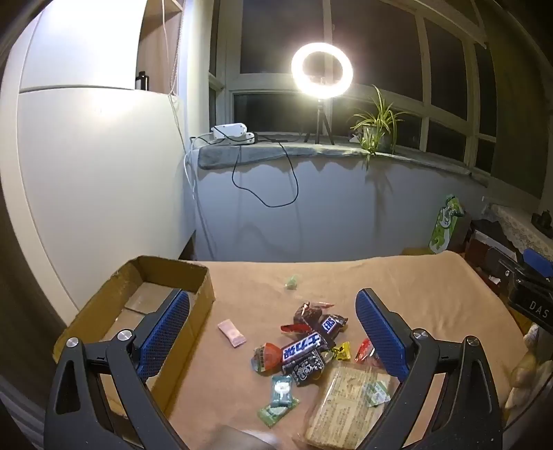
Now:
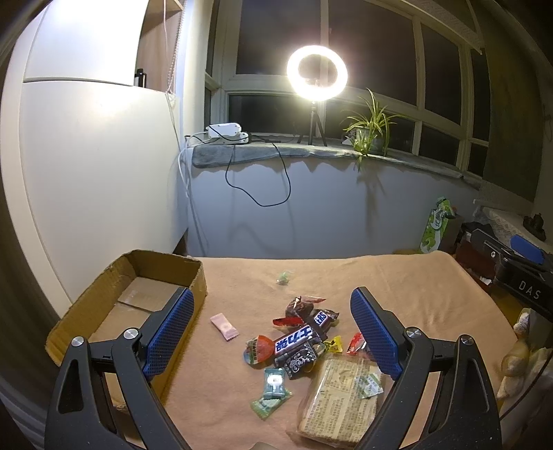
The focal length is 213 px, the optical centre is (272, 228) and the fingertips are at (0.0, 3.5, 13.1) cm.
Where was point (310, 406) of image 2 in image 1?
[316, 415]
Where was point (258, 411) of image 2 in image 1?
[264, 419]
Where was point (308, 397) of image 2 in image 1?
[315, 405]
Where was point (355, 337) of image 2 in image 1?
[363, 343]
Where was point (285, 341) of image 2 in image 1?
[293, 348]
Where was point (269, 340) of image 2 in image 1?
[276, 348]
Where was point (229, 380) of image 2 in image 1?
[235, 387]
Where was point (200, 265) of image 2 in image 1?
[206, 271]
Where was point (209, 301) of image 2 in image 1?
[216, 307]
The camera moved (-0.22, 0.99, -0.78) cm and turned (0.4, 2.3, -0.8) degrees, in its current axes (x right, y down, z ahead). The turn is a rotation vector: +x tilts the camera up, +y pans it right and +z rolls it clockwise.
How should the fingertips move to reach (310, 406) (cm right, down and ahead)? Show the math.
Match in image 1: (316, 415)
Lens distortion: too large to triangulate
Depth ~ 15.7 cm
Right of the camera ~ 3.9 cm
Down from the camera ~ 18.0 cm
From the fingertips = (right, down, depth) - fingertips = (3.9, 18.0, 15.7) - (0.0, 3.5, 13.1) = (3.9, 14.5, 2.6) cm
Between the fingers? no
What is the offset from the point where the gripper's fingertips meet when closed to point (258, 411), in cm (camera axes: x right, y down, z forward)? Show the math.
Match in image 1: (264, 419)
Lens distortion: too large to triangulate
Depth ~ 17.1 cm
Right of the camera ~ -1.6 cm
Down from the camera ~ 20.3 cm
From the fingertips = (right, down, depth) - fingertips = (-1.6, 20.3, 17.1) - (0.0, 3.5, 13.1) = (-1.6, 16.8, 4.0) cm
Between the fingers? no
